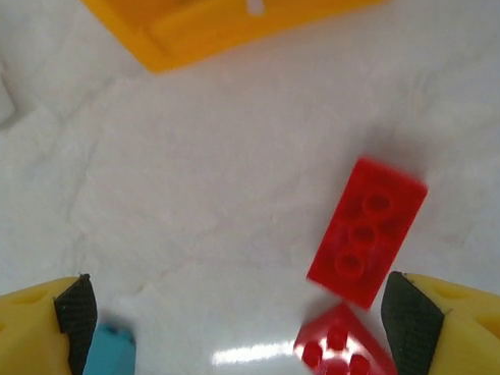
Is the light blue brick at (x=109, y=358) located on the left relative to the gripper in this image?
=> yes
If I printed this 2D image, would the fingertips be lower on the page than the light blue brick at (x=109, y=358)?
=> No.
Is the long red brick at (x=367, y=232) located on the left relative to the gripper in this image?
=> no
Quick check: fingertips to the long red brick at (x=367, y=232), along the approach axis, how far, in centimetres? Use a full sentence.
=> The axial distance from the jaws to the long red brick at (x=367, y=232) is 7.7 cm.
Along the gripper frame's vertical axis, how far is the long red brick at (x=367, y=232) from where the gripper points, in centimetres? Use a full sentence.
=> The up/down move of the end effector in its own frame that lines it up with the long red brick at (x=367, y=232) is 4.3 cm down.
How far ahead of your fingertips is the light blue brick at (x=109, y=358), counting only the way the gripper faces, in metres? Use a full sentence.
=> In the gripper's forward direction, the gap from the tips to the light blue brick at (x=109, y=358) measures 0.097 m.
